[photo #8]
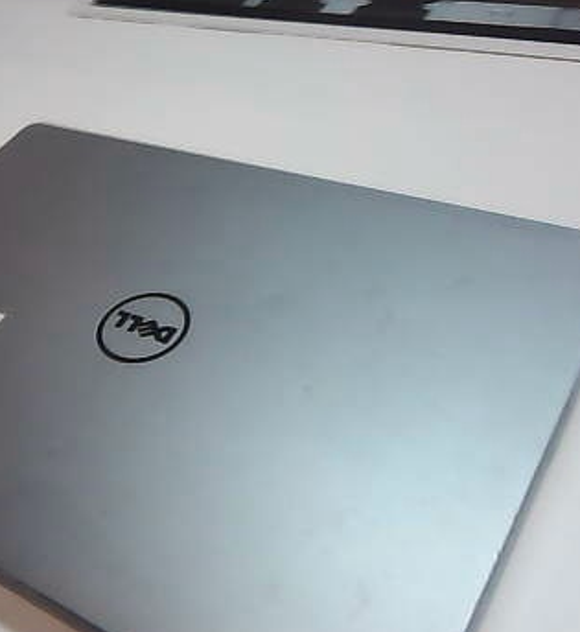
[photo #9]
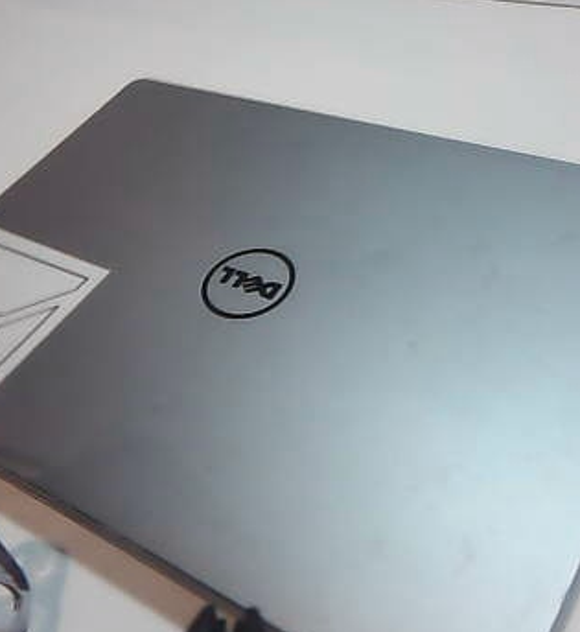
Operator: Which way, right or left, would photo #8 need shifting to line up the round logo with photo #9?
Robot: right
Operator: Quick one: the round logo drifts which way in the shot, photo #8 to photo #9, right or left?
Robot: right
